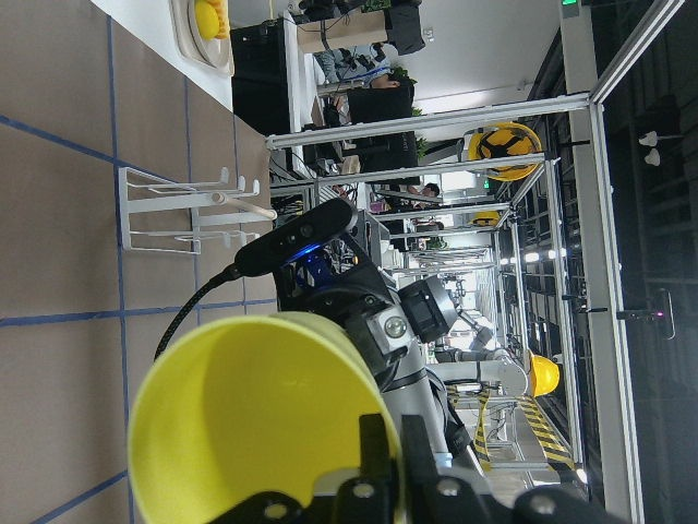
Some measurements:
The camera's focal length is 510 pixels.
Seen from the camera, the spot at <368, 352> lies at a depth of 28.9 cm.
The depth of the spot at <44, 278> is 63.7 cm.
The depth at the spot at <214, 105> is 116.3 cm.
The nearer to the camera, of the spot at <52, 108> and the spot at <370, 389>, is the spot at <370, 389>.
The estimated depth of the spot at <53, 246> from the camera is 65.5 cm.
Between the spot at <368, 352> and the spot at <44, 278>, the distance is 52.9 cm.
Looking through the camera, the spot at <325, 309> is about 31.4 cm away.
The actual distance between the spot at <53, 246> and the spot at <325, 309> is close to 50.6 cm.
